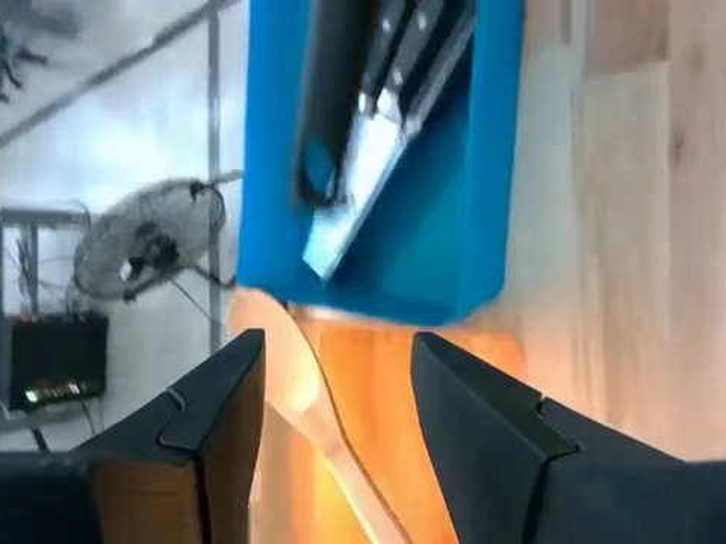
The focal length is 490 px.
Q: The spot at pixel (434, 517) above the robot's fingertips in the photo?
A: no
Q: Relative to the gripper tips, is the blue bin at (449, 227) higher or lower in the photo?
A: higher
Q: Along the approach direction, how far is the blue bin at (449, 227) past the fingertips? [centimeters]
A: 22.2 cm
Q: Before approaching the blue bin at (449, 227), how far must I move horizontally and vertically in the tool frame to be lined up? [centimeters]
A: 8.8 cm to the right, 2.5 cm down
